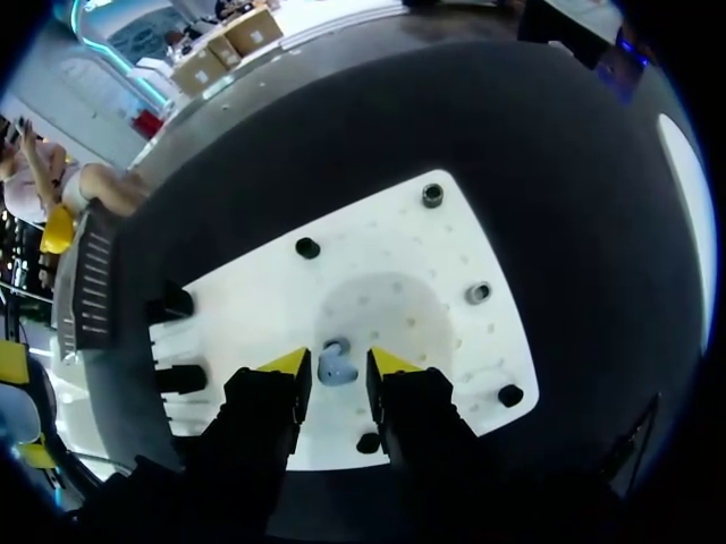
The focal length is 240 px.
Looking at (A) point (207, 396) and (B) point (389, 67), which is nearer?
(A) point (207, 396)

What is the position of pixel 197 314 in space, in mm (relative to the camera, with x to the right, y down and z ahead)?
(-119, 40, 161)

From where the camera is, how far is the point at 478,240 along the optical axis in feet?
0.385

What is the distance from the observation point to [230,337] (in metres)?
0.147

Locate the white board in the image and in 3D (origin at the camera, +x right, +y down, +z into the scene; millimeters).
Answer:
(386,260), at (20, -2, 129)

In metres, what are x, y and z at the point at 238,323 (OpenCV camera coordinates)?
(-0.074, 0.040, 0.147)

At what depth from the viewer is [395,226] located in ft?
0.434

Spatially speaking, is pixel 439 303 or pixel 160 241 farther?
pixel 160 241

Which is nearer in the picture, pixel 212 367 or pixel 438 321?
pixel 438 321

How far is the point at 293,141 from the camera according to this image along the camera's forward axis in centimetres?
18.5

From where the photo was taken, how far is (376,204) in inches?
5.47

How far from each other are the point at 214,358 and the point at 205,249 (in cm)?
9.3

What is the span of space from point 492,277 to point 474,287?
0.013 m

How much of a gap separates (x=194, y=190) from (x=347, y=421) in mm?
255

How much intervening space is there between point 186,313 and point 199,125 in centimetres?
244.6

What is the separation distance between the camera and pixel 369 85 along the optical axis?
0.182 metres

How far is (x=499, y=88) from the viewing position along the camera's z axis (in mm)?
142

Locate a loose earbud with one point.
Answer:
[336, 366]

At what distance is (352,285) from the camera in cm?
13.1
